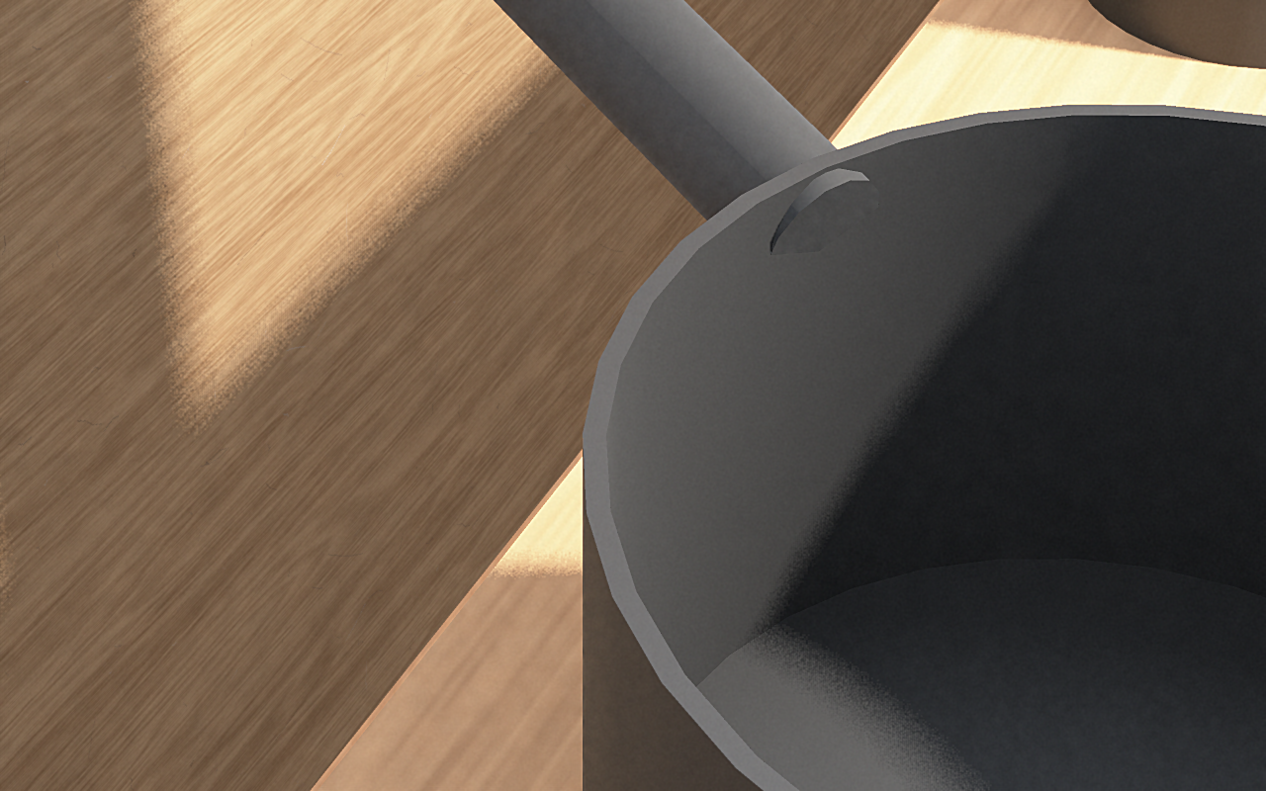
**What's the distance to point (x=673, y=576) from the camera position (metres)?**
0.375

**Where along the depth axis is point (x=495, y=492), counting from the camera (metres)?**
1.148

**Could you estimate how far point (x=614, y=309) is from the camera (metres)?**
1.218

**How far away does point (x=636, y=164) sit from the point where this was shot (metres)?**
1.181

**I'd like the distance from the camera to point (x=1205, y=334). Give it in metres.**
0.395

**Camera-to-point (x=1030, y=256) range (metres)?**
0.386

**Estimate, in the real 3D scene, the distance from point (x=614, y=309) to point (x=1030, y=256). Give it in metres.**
0.836

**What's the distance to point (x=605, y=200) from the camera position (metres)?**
1.158

